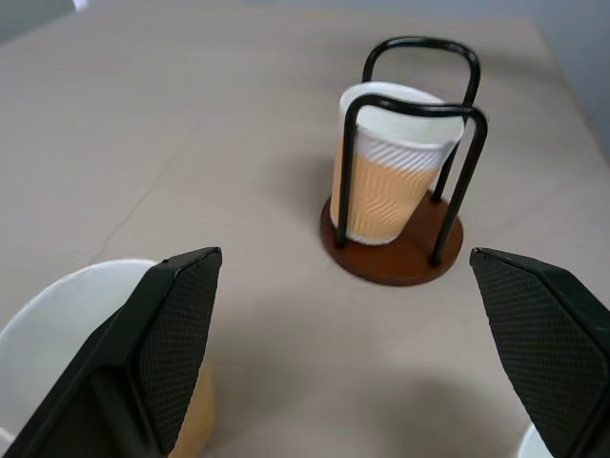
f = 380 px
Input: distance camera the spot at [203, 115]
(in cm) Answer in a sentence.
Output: The camera sees the spot at [203, 115] at a depth of 41.4 centimeters.
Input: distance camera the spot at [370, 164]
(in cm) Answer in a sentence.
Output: The camera sees the spot at [370, 164] at a depth of 21.3 centimeters.
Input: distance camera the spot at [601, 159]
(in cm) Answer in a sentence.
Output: The camera sees the spot at [601, 159] at a depth of 33.9 centimeters.
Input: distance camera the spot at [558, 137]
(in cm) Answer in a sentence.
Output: The camera sees the spot at [558, 137] at a depth of 36.3 centimeters.
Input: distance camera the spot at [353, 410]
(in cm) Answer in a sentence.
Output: The camera sees the spot at [353, 410] at a depth of 19.7 centimeters.
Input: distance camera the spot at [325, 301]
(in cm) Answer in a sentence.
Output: The camera sees the spot at [325, 301] at a depth of 24.7 centimeters.
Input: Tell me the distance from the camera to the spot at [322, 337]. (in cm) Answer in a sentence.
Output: The camera's distance to the spot at [322, 337] comes out to 22.9 centimeters.
